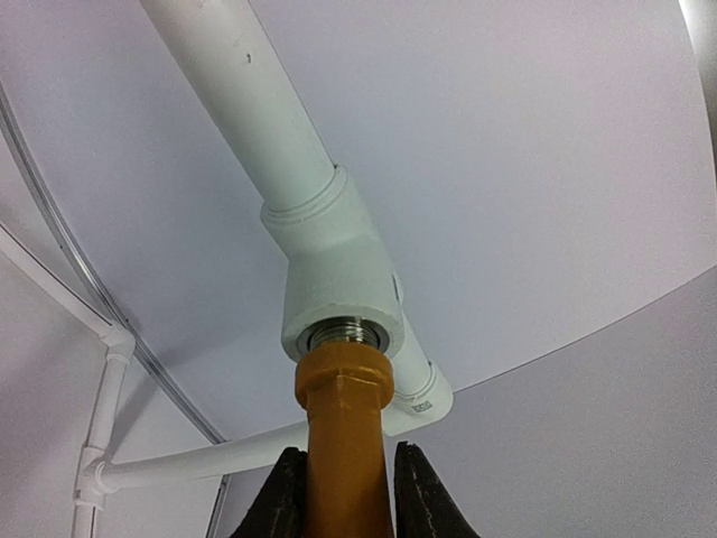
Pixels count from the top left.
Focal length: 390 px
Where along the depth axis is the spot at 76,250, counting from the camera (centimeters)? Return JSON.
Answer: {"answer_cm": 45.6}
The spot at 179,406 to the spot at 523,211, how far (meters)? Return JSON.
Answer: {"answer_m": 0.572}
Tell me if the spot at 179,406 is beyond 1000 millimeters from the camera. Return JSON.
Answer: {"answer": false}
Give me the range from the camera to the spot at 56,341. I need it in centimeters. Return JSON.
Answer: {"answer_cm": 36.2}
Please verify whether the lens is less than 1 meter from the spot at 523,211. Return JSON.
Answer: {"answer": true}
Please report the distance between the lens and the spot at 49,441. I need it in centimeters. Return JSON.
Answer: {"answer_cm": 29.7}
